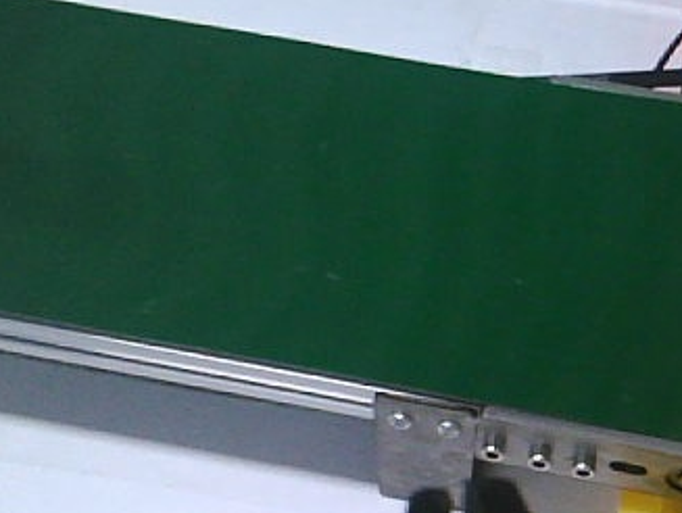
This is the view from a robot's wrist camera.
Pixel (643, 230) appears at a camera distance of 13.9 inches.
Pixel (486, 259) appears at a camera distance of 13.7 inches.
Pixel (399, 13) appears at a camera distance of 21.1 inches.
Pixel (17, 109) appears at a camera distance of 15.8 inches.
